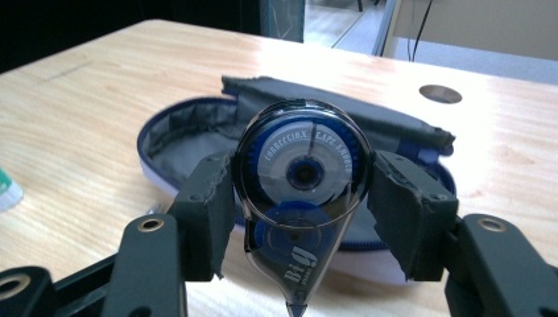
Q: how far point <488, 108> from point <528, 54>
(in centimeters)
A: Around 132.5 centimeters
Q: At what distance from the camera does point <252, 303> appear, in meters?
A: Around 0.169 meters
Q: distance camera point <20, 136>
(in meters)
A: Around 0.289 meters
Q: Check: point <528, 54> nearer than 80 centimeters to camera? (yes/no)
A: No
